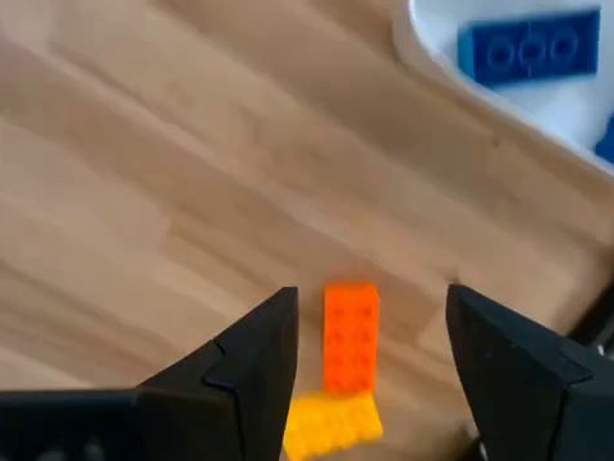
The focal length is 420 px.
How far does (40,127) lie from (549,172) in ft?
0.959

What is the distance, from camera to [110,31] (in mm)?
222

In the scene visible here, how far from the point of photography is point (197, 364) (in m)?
0.066

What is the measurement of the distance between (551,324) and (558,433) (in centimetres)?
24.5

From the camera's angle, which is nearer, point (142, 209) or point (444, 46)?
point (444, 46)

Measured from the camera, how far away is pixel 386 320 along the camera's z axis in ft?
0.870

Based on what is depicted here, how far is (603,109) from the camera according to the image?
0.230 m

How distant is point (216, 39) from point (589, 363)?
22.2 cm

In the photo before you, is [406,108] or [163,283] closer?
[406,108]

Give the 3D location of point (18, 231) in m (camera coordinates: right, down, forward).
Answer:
(-0.166, 0.000, 0.250)

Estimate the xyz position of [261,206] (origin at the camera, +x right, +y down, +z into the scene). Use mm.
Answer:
(-26, -14, 246)

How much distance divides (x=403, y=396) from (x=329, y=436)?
0.058 m

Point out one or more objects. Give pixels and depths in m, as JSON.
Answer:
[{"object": "red-orange block", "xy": [352, 336], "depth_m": 0.245}, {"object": "yellow-orange block", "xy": [330, 427], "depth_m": 0.261}]

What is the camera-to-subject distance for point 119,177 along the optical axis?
242 millimetres

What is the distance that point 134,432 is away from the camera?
0.037 meters

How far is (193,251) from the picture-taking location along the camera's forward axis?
0.831ft

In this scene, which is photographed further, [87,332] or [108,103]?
[87,332]

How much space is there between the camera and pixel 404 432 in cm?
28.8
